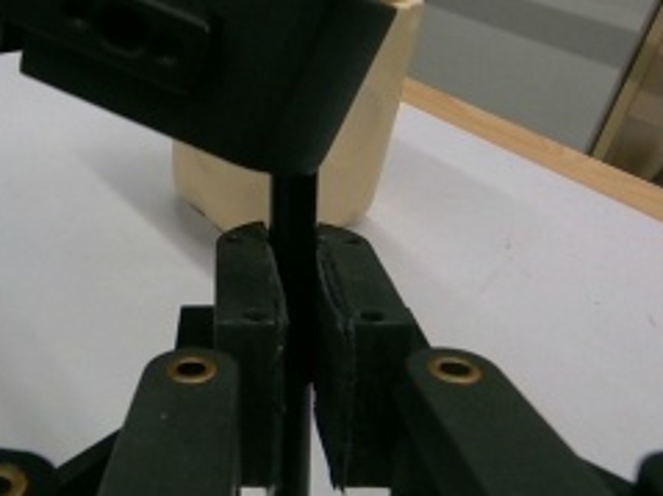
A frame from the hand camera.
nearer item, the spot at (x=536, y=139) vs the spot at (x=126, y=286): The spot at (x=126, y=286).
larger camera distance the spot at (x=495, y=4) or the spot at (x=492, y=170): The spot at (x=495, y=4).
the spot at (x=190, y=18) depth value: 6.2 cm.
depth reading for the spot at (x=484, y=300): 27.7 cm.
